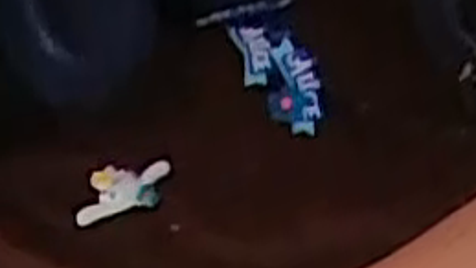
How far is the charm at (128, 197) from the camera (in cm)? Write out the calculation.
Endpoints: (76, 225), (169, 162)
True span ~ 6.7 cm
Span in the image = sqrt((169 - 76)**2 + (225 - 162)**2) = 112 px
Focal length ~ 1160 px
Depth = focal length * true span / span in the image = 1160 * 6.7 / 112 = 69.4 cm
